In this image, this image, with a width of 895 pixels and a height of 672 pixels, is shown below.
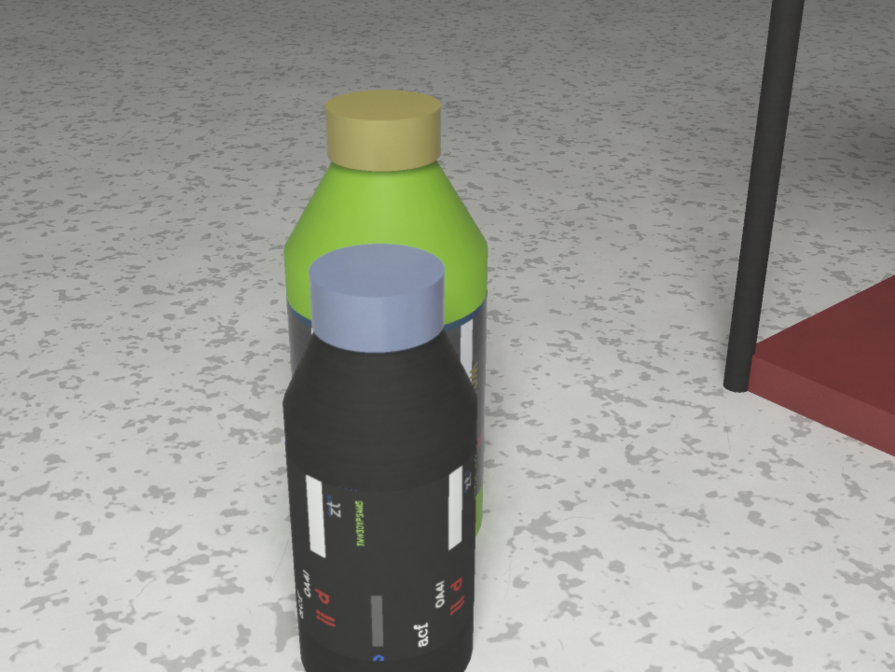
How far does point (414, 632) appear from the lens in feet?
0.883

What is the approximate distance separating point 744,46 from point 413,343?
0.785 meters

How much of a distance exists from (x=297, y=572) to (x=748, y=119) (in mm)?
563

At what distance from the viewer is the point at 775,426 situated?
0.398 m

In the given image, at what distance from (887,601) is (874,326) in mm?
150

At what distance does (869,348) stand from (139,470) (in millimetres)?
265

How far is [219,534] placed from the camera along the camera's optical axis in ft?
1.118

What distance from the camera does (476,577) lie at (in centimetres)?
32.3

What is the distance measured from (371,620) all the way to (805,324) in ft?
0.796

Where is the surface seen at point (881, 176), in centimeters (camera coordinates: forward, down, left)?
(64.3, -9.0, -24.6)

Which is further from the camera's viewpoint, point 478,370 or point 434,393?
point 478,370

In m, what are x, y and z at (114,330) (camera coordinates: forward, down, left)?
(0.464, -0.002, 0.136)

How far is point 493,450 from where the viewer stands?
1.257ft

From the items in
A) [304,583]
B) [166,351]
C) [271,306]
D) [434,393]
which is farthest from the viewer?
[271,306]

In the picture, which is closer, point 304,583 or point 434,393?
point 434,393

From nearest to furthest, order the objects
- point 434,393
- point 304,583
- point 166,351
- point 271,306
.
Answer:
1. point 434,393
2. point 304,583
3. point 166,351
4. point 271,306

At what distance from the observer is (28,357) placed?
1.450 feet

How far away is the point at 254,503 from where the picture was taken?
35.5 cm

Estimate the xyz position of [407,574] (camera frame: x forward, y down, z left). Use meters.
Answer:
(0.261, 0.055, 0.009)

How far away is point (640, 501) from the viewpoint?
0.357 metres

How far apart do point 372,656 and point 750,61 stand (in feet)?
2.424

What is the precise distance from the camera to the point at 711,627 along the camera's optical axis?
0.304 metres
